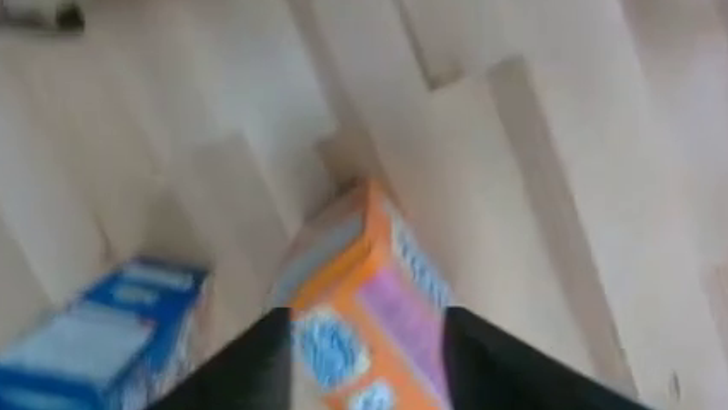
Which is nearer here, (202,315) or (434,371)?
(434,371)

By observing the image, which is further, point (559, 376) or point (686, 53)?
point (686, 53)

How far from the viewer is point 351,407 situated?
6.09 inches

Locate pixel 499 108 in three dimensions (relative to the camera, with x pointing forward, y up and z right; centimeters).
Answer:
(25.9, 4.3, 6.1)

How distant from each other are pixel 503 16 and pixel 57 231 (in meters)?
0.239

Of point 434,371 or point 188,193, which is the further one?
point 188,193

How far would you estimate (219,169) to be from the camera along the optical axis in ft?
0.879

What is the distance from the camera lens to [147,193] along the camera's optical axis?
0.271 metres

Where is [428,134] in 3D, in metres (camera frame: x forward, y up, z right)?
(0.262, 0.032, 0.029)

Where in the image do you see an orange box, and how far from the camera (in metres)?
[381, 386], 0.152 metres

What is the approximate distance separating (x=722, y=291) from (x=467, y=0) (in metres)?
0.181

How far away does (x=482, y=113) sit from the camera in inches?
10.21

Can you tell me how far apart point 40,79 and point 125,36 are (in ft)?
0.159

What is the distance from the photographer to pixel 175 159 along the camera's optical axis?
0.267m

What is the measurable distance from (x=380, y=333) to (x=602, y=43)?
177mm

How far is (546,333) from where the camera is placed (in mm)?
278

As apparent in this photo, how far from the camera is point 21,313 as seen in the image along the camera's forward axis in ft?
0.937

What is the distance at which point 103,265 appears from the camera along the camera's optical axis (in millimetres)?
279
